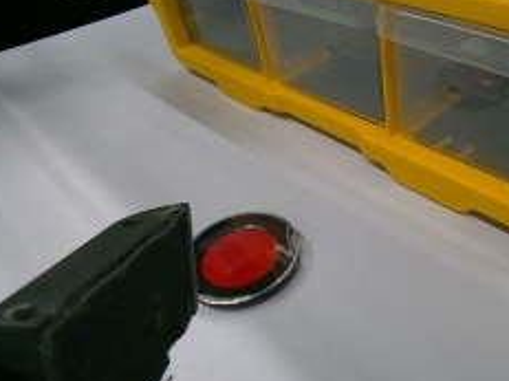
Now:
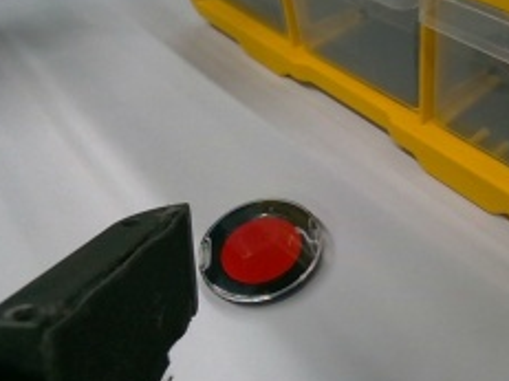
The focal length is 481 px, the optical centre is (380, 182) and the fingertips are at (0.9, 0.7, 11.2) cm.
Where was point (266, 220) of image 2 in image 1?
[246, 231]
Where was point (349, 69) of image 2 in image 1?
[320, 96]
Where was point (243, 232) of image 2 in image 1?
[224, 242]
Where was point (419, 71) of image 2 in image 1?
[383, 87]
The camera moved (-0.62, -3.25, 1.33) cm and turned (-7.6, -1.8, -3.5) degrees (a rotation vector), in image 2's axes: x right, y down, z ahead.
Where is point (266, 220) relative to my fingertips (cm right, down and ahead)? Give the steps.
Match in image 1: (246, 231)
Lens distortion: small
Without the rotation = (246, 231) rotated by (7.6, 1.8, 3.5) degrees = (262, 159)
Disparity in y = 159 - 220 = -61 px
Pixels from centre = 159 - 182 = -23 px
Depth = (focal length * move down - pixels from centre * move ahead) / disparity = (481 * (-3.25) - (-23) * 1.33) / (-61) = (-1563.25 - (-30.59)) / (-61) = -1532.66 / (-61) = 25.1 cm
Right of the camera = (x - centre x) * depth / focal length = (266 - 380) * 25.1 / 481 = -5.9 cm
Down from the camera = (y - centre y) * depth / focal length = (220 - 182) * 25.1 / 481 = 2.0 cm
Offset = (right, down, depth) - fingertips = (-5.9, 2.0, 25.1) - (0.9, 0.7, 11.2) = (-6.8, 1.3, 13.9) cm
Between the fingers? no
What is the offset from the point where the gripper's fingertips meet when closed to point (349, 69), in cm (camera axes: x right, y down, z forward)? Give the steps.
Match in image 1: (320, 96)
Lens distortion: small
Without the rotation = (320, 96) rotated by (7.6, 1.8, 3.5) degrees = (341, 25)
Disparity in y = 25 - 69 = -44 px
Pixels from centre = 25 - 182 = -157 px
Depth = (focal length * move down - pixels from centre * move ahead) / disparity = (481 * (-3.25) - (-157) * 1.33) / (-44) = (-1563.25 - (-208.81)) / (-44) = -1354.44 / (-44) = 30.8 cm
Right of the camera = (x - centre x) * depth / focal length = (349 - 380) * 30.8 / 481 = -2.0 cm
Down from the camera = (y - centre y) * depth / focal length = (69 - 182) * 30.8 / 481 = -7.2 cm
Offset = (right, down, depth) - fingertips = (-2.0, -7.2, 30.8) - (0.9, 0.7, 11.2) = (-2.9, -7.9, 19.6) cm
Between the fingers? no
